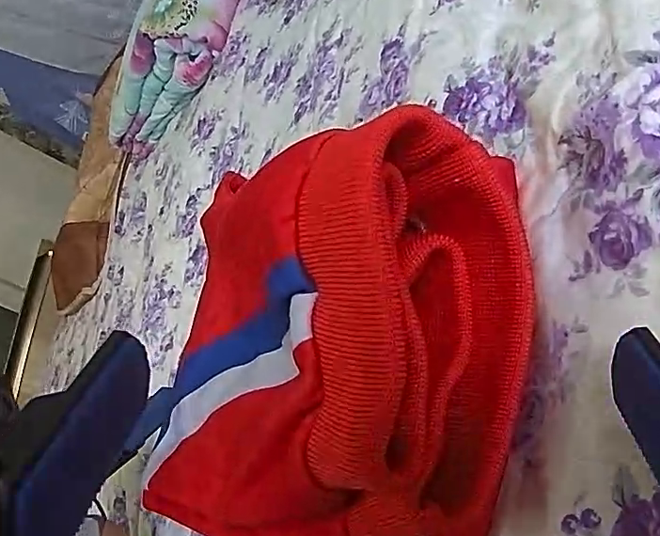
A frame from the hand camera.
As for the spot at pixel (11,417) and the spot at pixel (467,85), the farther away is the spot at pixel (11,417).
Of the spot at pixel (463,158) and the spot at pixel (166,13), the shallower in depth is the spot at pixel (463,158).
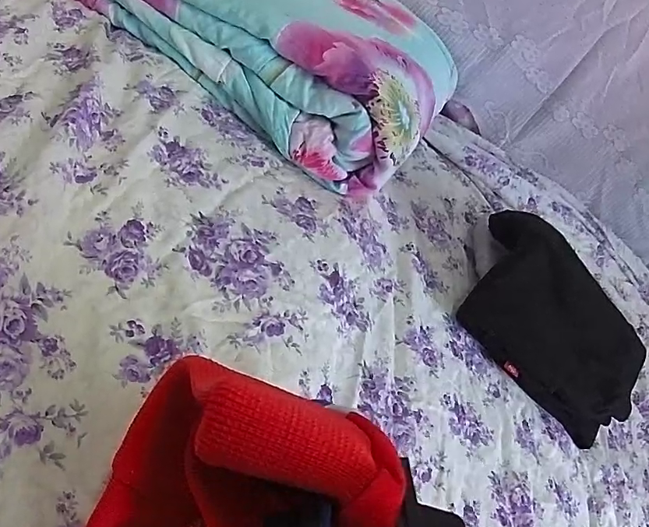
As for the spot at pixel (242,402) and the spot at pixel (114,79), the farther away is the spot at pixel (114,79).
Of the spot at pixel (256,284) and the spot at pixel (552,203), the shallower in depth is the spot at pixel (256,284).
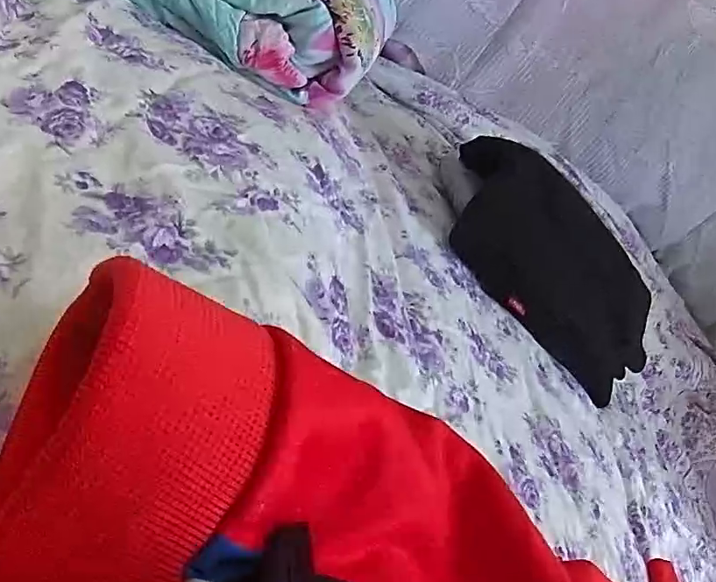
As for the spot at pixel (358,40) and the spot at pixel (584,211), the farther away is the spot at pixel (584,211).
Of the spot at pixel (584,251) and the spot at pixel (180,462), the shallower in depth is the spot at pixel (180,462).
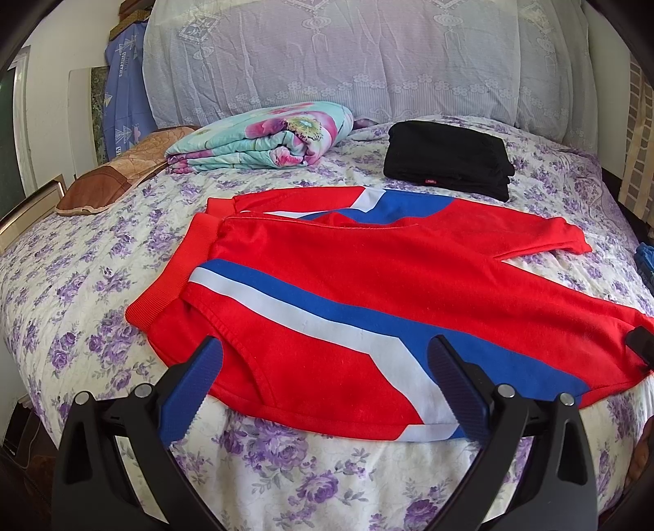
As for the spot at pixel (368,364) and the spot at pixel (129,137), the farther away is the spot at pixel (129,137).
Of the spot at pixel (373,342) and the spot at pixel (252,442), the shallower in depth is the spot at pixel (252,442).
